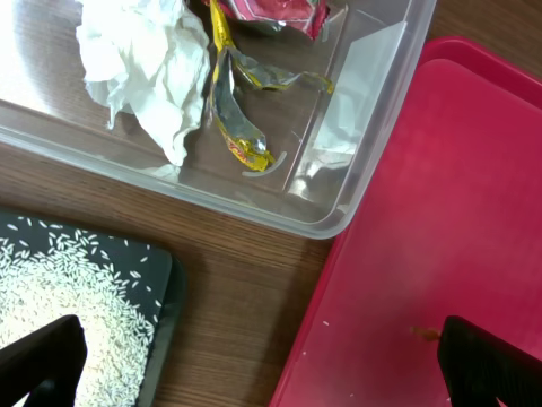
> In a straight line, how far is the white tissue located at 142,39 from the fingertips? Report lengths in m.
0.203 m
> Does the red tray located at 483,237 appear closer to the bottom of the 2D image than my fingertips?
no
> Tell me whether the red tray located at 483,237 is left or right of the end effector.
right
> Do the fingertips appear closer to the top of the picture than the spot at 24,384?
yes
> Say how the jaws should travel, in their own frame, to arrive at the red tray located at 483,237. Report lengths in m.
0.204 m right / 0.104 m down / 0.220 m forward
